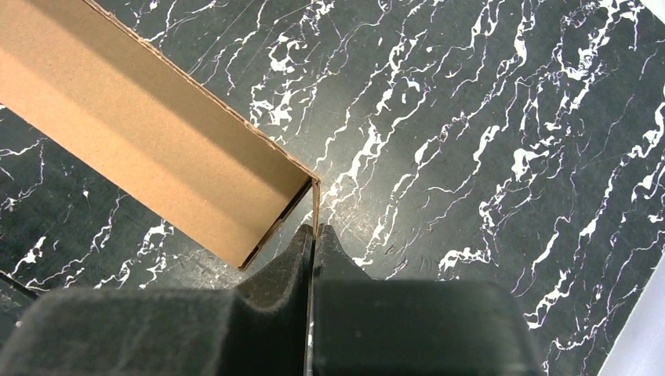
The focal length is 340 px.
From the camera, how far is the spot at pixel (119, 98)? 15.8 centimetres
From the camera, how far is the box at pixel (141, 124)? 16.0 centimetres
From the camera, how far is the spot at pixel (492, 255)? 39.5 centimetres
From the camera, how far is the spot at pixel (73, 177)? 31.8 centimetres
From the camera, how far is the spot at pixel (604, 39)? 43.8 centimetres
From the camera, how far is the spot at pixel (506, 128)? 40.5 centimetres
